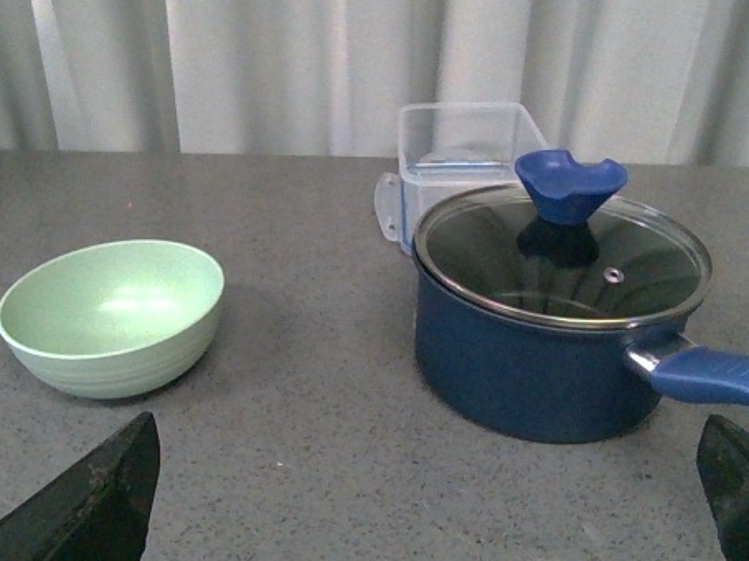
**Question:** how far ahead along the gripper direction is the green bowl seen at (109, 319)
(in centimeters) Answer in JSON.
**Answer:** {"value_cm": 31}

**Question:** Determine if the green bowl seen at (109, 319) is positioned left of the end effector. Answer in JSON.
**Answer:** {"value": true}

